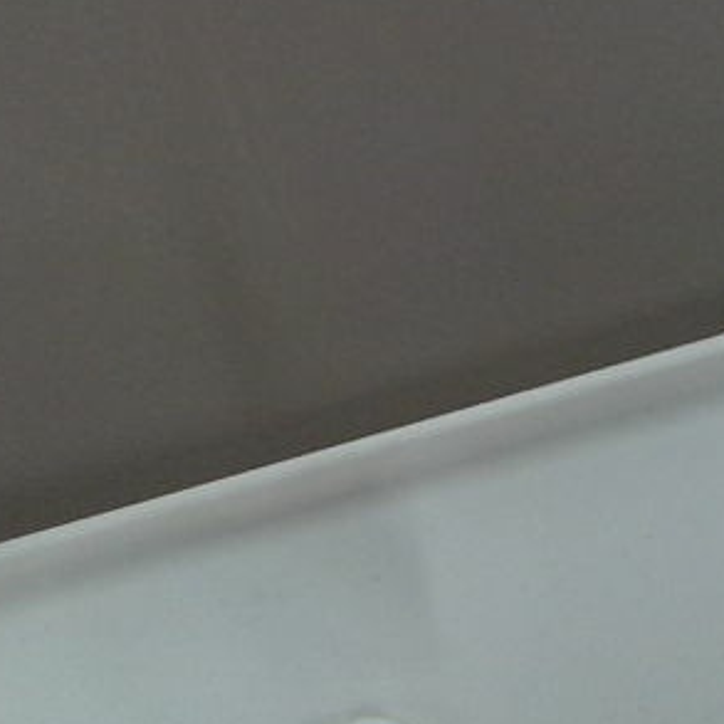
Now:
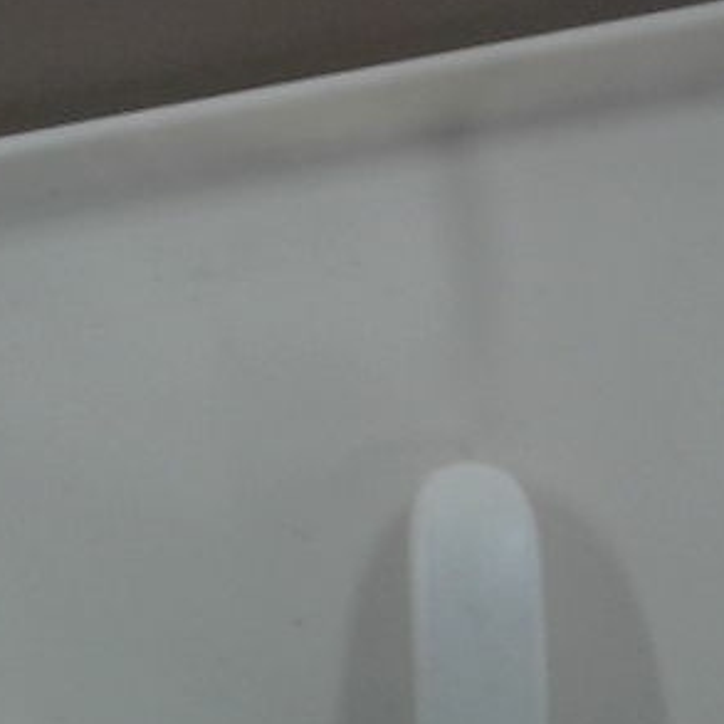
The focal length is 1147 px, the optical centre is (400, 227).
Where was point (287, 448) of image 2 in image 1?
out of view
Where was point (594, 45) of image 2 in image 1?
[540, 401]
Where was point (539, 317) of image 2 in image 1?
[520, 609]
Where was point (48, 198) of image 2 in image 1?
[135, 550]
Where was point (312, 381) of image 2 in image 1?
[348, 676]
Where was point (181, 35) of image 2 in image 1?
[227, 408]
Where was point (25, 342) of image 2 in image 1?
[125, 664]
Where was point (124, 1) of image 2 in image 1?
[181, 385]
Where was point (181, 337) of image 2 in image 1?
[244, 650]
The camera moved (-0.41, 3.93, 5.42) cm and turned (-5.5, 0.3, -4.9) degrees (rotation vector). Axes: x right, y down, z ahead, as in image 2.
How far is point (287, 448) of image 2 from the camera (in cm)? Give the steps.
In image 1: out of view, so can't triangulate
Depth ≈ 16.5 cm
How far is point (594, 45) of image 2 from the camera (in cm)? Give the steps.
In image 1: (540, 401)
Lens distortion: small
Corrected for the turn = (540, 401) rotated by (5.5, -0.3, 4.9) degrees = (522, 301)
Disparity in y = 301 − 45 = 256 px
Pixels from centre = 301 − 227 = 74 px
Depth = (focal length × move down − pixels from centre × move ahead) ÷ disparity = (1147 × 3.93 − 74 × 5.42) ÷ 256 = (4507.71 − 401.08) ÷ 256 = 4106.63 ÷ 256 = 16.0 cm
